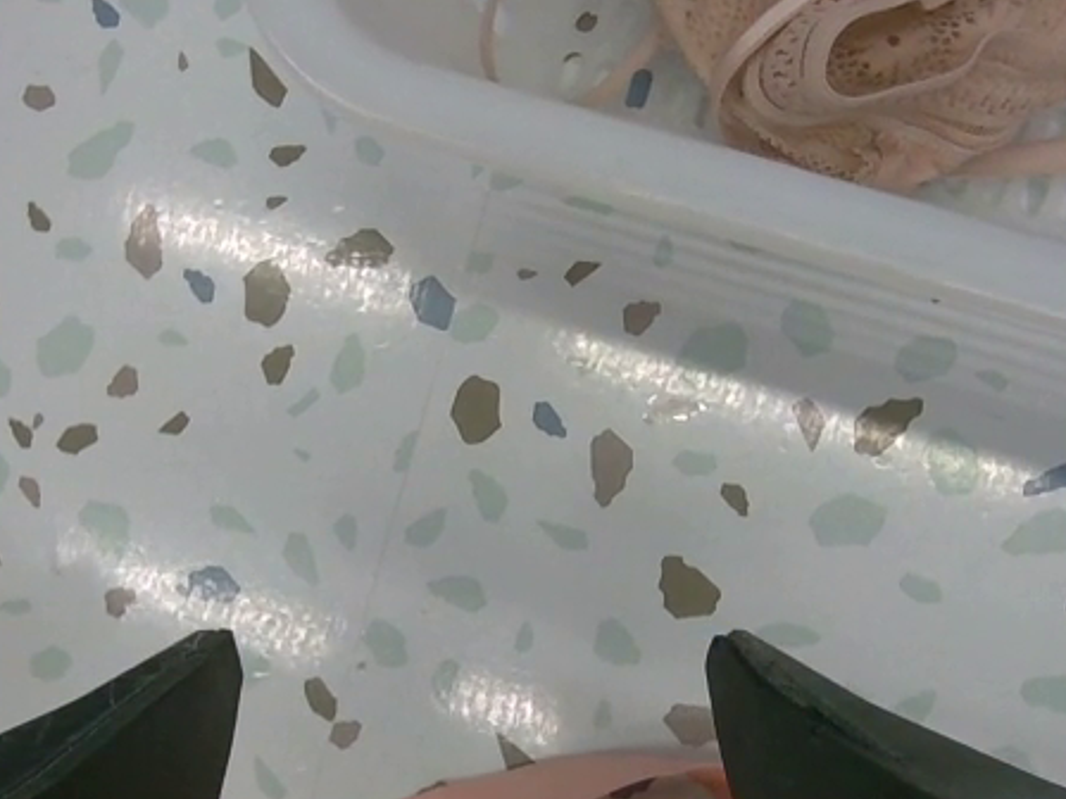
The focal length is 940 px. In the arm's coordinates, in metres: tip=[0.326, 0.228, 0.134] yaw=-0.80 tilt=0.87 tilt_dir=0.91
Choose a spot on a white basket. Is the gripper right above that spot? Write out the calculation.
White basket: at (324, 1)
Where the gripper would land: (540, 595)
Offset right in the image ≈ -0.026 m
Offset up in the image ≈ 0.111 m
Image right, in the arm's axes = (cos(yaw), sin(yaw)) = (cos(-0.80), sin(-0.80)) = (0.697, -0.717)
Image up, in the arm's axes = (-sin(yaw), cos(yaw)) = (0.717, 0.697)
Move = offset right × image right + offset up × image up = -0.026 × (0.697, -0.717) + 0.111 × (0.717, 0.697) = (0.061, 0.096) m
New position = tip + move = (0.326, 0.228) + (0.061, 0.096) = (0.387, 0.324) m
Distance to move = √(0.061² + 0.096²) = 0.114 m
Lined up (within 0.02 m)? 0.114 ≥ 0.02, so no
